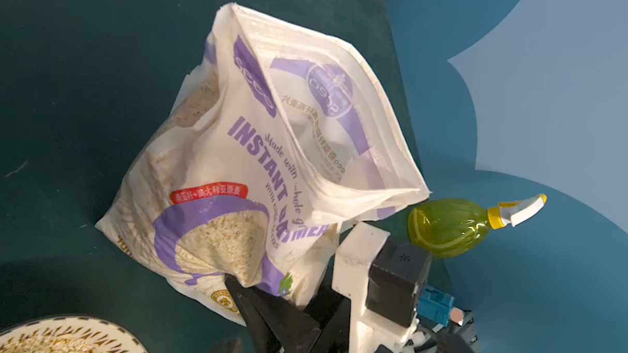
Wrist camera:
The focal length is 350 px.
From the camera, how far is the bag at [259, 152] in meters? 0.160 metres
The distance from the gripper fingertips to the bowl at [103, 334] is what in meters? 0.180 metres
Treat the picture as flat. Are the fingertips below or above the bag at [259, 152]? below
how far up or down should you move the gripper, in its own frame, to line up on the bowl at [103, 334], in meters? down by 0.095 metres
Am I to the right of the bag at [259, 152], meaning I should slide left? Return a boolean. true
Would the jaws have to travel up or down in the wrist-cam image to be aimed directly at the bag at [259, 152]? up
